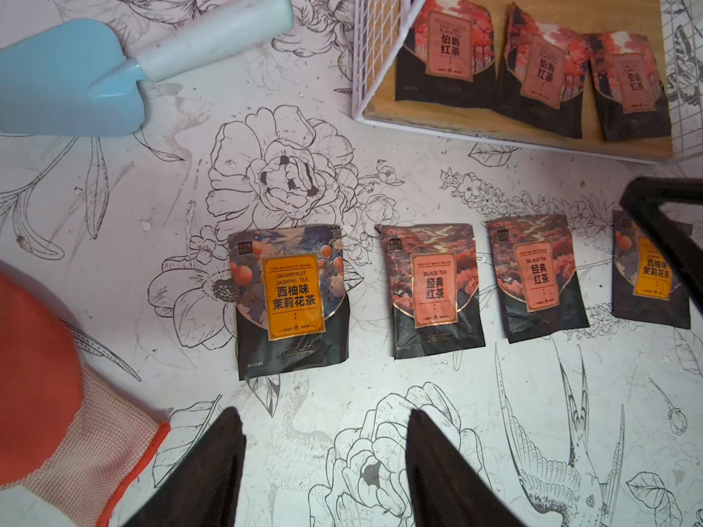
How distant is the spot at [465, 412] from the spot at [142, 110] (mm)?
297 millimeters

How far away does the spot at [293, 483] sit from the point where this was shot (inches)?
7.6 inches

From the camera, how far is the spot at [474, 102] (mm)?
229 millimeters

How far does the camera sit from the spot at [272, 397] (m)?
0.192 meters

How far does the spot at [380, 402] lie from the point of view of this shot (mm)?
212 millimeters

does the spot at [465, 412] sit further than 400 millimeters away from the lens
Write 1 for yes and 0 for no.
0

